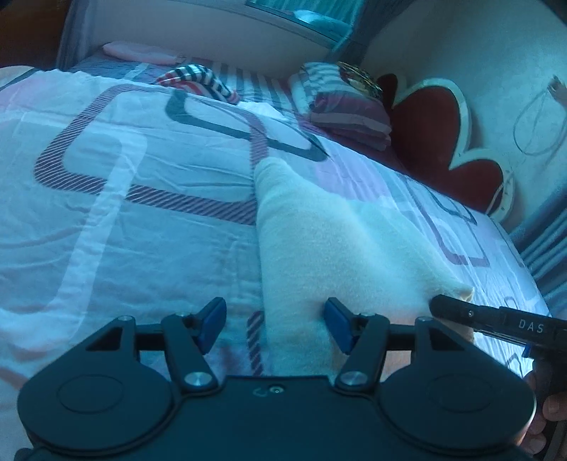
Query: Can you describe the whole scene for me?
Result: A bed with a pale patterned sheet fills most of the view, with a light-coloured cloth held up in front by a black gripper. Pillows and some striped fabric lie farther back, near a window with curtains. A hand holding a dark device comes in from the right.
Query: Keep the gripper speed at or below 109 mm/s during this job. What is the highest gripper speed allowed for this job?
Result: The highest speed allowed is 109 mm/s.
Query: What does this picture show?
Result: It shows a black gripper with a pale piece of fabric over a bed in a bedroom.
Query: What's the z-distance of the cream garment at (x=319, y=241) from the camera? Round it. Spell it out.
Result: eighteen centimetres
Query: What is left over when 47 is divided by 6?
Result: 5
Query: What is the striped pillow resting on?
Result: The bed
